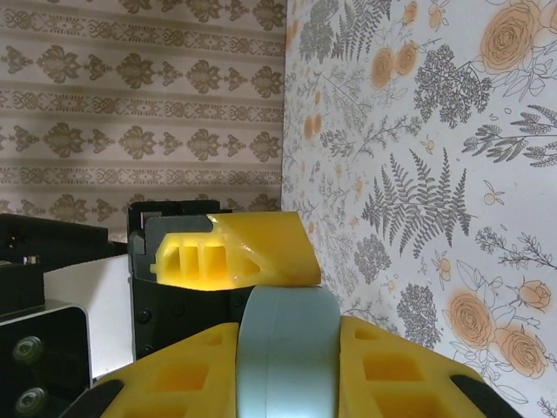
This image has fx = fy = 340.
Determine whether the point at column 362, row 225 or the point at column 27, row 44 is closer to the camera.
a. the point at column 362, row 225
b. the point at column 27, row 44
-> a.
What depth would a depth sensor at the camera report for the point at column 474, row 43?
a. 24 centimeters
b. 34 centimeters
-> a.
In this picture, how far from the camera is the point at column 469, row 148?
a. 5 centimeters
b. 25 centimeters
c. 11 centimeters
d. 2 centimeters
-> b.
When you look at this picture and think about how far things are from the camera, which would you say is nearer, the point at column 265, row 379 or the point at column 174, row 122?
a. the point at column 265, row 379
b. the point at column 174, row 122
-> a.
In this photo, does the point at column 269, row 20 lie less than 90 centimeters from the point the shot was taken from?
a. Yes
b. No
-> a.
